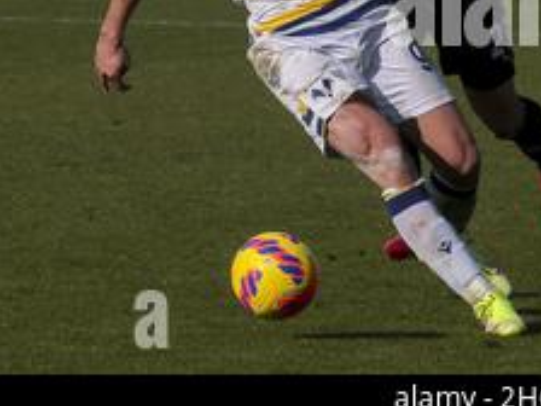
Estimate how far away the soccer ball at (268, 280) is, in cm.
896.1
